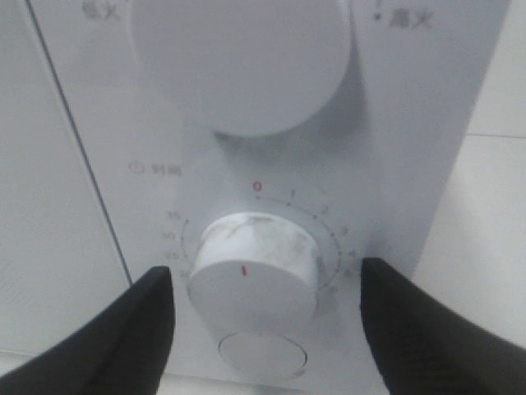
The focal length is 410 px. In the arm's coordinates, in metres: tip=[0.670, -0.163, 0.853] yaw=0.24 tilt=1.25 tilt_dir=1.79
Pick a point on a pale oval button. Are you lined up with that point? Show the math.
Pale oval button: pixel (263, 354)
Going straight down, the gripper lands at: (264, 289)
Offset right in the picture ≈ 0.005 m
Offset up in the picture ≈ 0.009 m, ignoring height (the point only appears below the landing spot because of the viewpoint)
Picture right, in the arm's axes = (cos(yaw), sin(yaw)) = (cos(0.24), sin(0.24)) = (0.971, 0.238)
Picture up, in the arm's axes = (-sin(yaw), cos(yaw)) = (-0.238, 0.971)
Move = offset right × picture right + offset up × picture up = 0.005 × (0.971, 0.238) + 0.009 × (-0.238, 0.971) = (0.003, 0.010) m
Goal = tip + move = (0.670, -0.163) + (0.003, 0.010) = (0.673, -0.153) m
Distance to move = √(0.003² + 0.010²) = 0.010 m
Lined up (within 0.02 m)? 0.010 < 0.02, so yes
